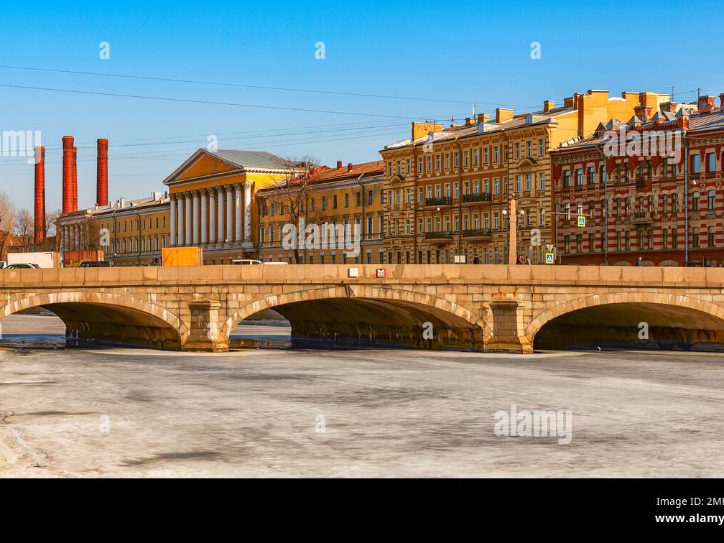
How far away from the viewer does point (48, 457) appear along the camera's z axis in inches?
925

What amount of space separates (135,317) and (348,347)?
40.8 feet

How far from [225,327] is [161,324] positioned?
3464mm

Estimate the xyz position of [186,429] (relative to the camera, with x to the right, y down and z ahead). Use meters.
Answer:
(-4.21, 3.78, 28.58)

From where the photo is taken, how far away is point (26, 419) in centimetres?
2988

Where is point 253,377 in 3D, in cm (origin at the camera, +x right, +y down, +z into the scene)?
(-394, 383, 4317)

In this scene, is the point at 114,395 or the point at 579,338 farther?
the point at 579,338

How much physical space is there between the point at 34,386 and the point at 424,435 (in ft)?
53.3

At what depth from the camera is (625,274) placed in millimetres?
55448

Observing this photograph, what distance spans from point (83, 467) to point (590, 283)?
120ft

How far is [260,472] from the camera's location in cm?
2215

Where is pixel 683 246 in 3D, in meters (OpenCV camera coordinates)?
(20.68, -1.64, 77.75)

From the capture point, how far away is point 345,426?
29394 mm

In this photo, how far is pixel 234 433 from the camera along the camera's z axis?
27.7 metres

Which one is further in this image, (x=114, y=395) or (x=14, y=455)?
(x=114, y=395)

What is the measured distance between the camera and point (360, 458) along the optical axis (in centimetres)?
2390

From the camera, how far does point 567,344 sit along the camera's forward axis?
6875 cm

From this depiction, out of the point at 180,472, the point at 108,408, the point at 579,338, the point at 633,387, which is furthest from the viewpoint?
the point at 579,338

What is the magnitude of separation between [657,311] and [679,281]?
16.1 feet

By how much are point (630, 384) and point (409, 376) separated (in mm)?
8066

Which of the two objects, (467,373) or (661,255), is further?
(661,255)

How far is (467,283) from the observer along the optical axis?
2155 inches

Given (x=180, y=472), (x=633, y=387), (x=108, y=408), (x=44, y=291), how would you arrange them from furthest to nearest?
(x=44, y=291) > (x=633, y=387) > (x=108, y=408) > (x=180, y=472)
